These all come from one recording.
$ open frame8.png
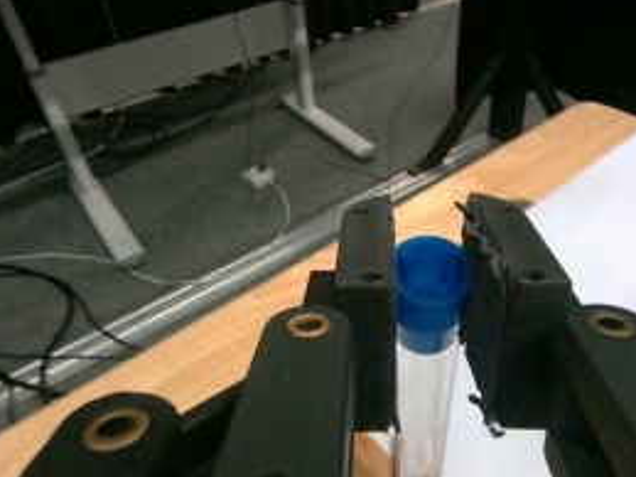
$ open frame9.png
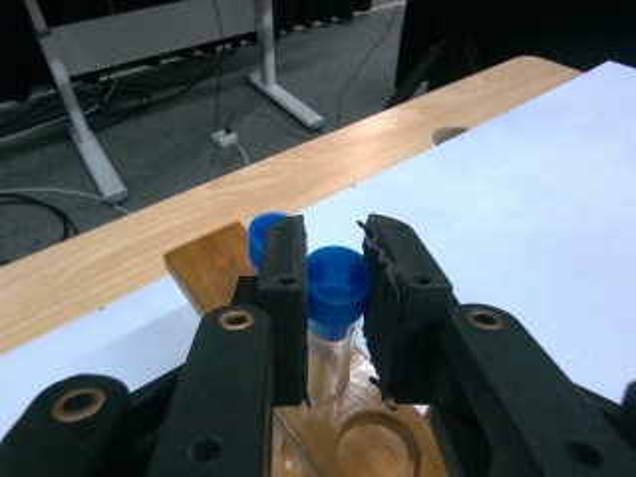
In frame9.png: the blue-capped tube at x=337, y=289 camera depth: 0.09 meters
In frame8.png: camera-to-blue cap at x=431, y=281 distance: 0.09 meters
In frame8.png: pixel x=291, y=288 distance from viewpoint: 0.43 meters
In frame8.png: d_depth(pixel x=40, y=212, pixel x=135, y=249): 0.21 meters
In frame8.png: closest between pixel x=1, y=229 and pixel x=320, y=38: Pixel x=1, y=229
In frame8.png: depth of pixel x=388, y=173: 1.58 meters
